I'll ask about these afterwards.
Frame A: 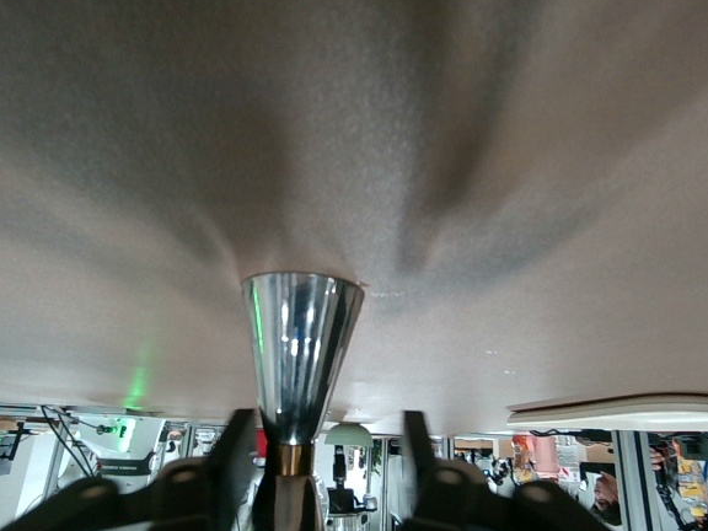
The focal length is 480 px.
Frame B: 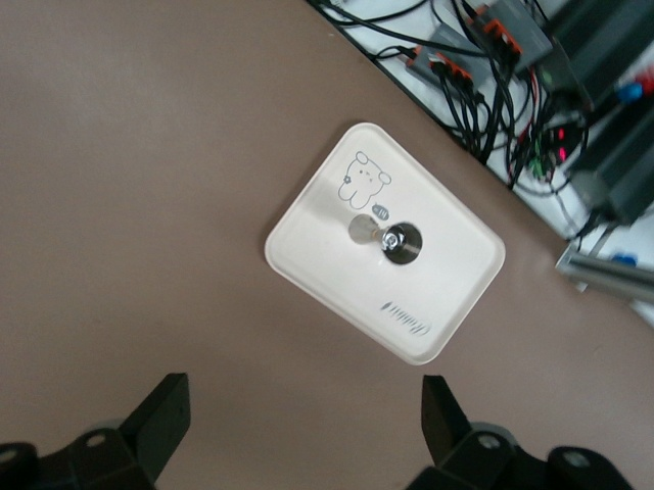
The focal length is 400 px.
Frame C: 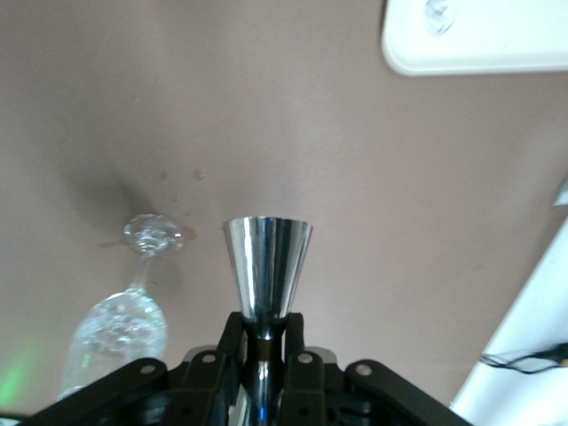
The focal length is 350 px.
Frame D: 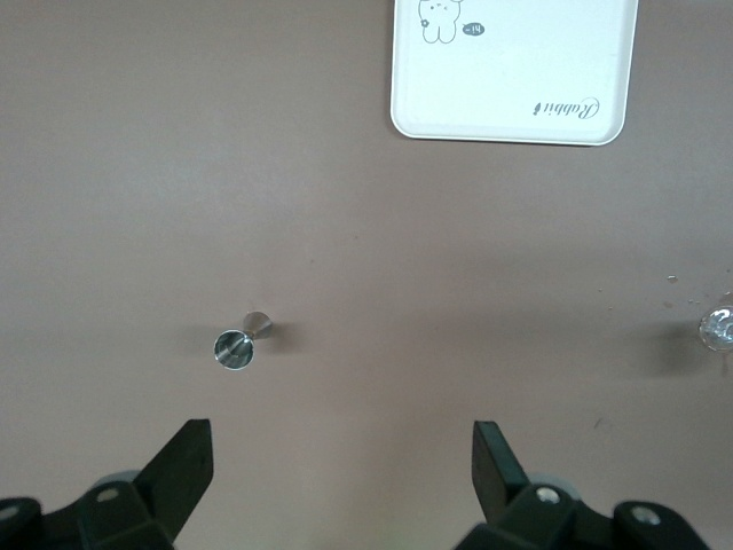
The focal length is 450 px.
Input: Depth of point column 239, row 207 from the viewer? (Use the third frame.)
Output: The depth is 40.0cm.
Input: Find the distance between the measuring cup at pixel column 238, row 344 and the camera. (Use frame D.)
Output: 53.3cm.
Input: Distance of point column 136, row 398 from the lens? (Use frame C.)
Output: Roughly 10.3cm from the viewpoint.
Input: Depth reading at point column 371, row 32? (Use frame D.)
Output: 57.0cm, roughly.
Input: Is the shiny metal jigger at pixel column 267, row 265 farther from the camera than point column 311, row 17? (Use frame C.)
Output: No.
